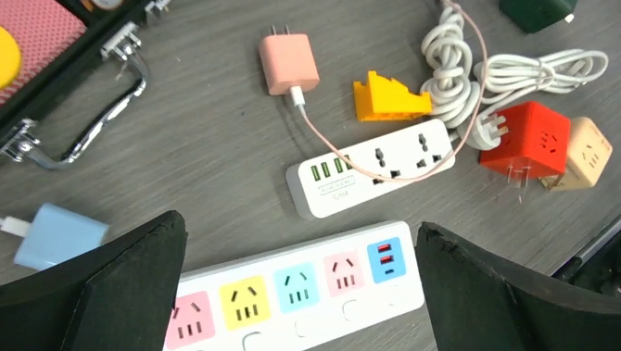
Prompt: Guess how far the surface at (x=297, y=200) is from the lens. In centimetres, please.
Response: 33.9

Prompt: From the camera's viewpoint, is the surface at (x=196, y=196) closer in than the surface at (x=582, y=142)?
Response: Yep.

Prompt: Looking at this photo, what's the depth of the surface at (x=39, y=217) in centimetres?
Response: 25.6

Prompt: Work out how far the surface at (x=196, y=196) is from the surface at (x=582, y=142). In centimetres, please.
Response: 39.0

Prompt: distance camera the surface at (x=188, y=109)
In centimetres, please.
Response: 32.5

Prompt: Tell me the distance from the camera to the surface at (x=226, y=175). In centimetres, please.
Response: 33.0

Prompt: Judge whether the surface at (x=19, y=33) lies more than 50cm away from the camera.
Response: Nope.

